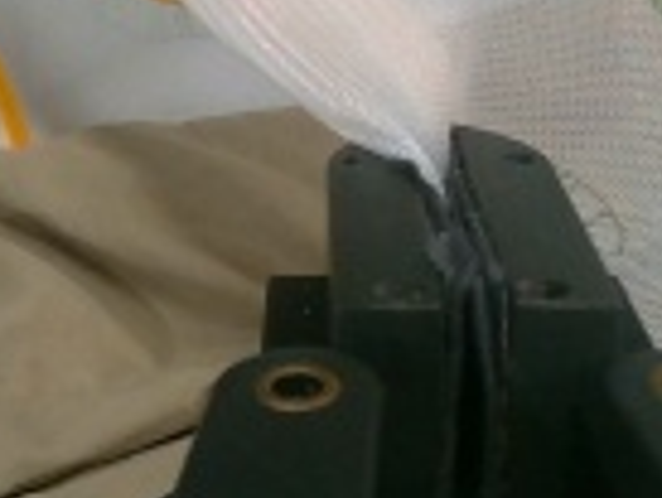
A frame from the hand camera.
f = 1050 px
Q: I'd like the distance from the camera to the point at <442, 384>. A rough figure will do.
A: Approx. 86 millimeters.
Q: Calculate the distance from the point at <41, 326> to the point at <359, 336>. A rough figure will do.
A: Approx. 156 millimeters.
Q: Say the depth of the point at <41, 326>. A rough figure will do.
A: Approx. 226 millimeters.
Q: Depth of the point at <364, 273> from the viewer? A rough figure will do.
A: Approx. 89 millimeters.
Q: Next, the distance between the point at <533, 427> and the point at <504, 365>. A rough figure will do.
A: Approx. 5 millimeters.
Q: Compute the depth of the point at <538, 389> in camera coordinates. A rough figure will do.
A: Approx. 83 millimeters.
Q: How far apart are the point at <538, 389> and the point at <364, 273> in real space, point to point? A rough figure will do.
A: Approx. 17 millimeters.
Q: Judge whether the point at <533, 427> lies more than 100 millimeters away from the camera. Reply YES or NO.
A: NO.
